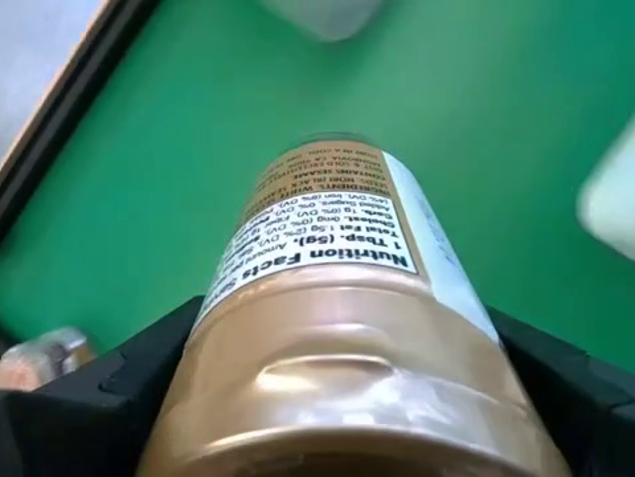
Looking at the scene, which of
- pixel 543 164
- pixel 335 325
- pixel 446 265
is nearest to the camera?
pixel 335 325

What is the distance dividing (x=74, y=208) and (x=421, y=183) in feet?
0.798

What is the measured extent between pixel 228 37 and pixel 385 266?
0.863 feet

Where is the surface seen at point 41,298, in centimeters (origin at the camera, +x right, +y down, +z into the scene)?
(-20.7, 4.5, 30.2)

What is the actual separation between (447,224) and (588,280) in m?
0.090

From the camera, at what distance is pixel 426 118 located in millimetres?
277

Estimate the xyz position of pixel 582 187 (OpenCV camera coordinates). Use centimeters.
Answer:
(16.0, -3.1, 27.3)

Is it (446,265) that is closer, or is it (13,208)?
(446,265)

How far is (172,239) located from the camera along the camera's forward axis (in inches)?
11.52

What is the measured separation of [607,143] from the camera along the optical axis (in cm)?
27.1

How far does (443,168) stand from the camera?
27.8 cm

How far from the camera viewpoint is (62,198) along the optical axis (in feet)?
0.975

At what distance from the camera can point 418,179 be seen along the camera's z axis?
11.00 inches

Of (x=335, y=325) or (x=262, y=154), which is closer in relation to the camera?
(x=335, y=325)

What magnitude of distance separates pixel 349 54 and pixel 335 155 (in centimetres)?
19.4

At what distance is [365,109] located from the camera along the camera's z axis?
0.918 feet

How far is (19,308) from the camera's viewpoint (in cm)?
30.4

